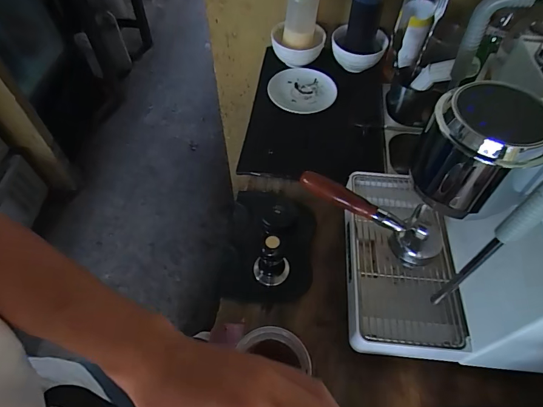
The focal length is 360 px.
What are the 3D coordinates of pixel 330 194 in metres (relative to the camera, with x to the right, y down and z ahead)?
(0.088, -0.014, 0.546)

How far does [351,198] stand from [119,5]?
7.753ft

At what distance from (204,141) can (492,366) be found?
1511 millimetres

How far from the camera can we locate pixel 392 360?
51.3 cm

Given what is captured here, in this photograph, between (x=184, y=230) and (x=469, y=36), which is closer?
(x=469, y=36)

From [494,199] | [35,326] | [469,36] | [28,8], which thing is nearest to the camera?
[35,326]

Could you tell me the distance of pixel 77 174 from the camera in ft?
5.138

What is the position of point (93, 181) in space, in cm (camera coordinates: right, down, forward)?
(-78.2, -9.9, 158.9)

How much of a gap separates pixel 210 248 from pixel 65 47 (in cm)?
109.6

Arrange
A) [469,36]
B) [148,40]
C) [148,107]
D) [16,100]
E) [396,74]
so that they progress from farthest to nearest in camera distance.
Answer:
1. [148,40]
2. [148,107]
3. [16,100]
4. [396,74]
5. [469,36]

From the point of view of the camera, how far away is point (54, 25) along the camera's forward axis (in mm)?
1486

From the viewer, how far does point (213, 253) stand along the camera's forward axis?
1.410m

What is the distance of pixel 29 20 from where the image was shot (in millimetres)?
1368

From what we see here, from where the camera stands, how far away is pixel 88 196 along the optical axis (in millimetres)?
1533

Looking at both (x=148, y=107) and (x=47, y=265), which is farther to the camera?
(x=148, y=107)

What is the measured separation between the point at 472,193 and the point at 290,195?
13.90 inches

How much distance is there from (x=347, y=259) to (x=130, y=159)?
4.704 ft

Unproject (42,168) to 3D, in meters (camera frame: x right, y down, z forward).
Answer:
(-0.901, -0.138, 1.423)

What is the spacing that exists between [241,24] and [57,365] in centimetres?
92.2

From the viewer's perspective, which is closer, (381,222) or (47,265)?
(47,265)

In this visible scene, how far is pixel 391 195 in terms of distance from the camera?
622 millimetres

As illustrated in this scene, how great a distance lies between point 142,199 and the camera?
5.237 ft

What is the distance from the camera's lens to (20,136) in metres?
1.295
